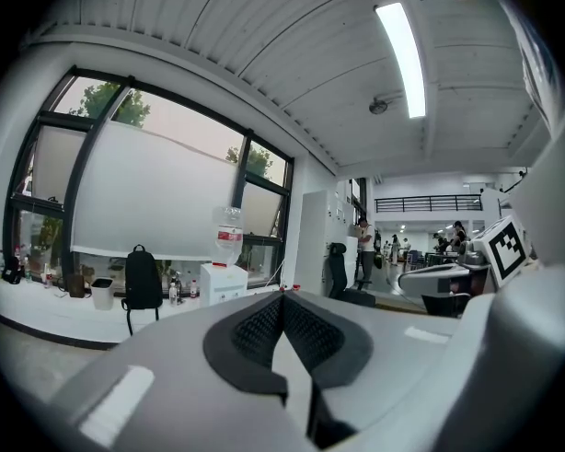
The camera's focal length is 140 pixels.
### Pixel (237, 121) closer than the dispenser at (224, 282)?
No.

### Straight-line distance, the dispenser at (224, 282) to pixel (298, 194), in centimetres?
About 167.8cm.

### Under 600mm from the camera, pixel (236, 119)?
No.

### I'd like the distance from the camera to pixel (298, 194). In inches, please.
About 84.9in.

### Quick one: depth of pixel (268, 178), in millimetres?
About 2077mm.

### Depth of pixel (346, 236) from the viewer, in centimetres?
About 226.1cm.

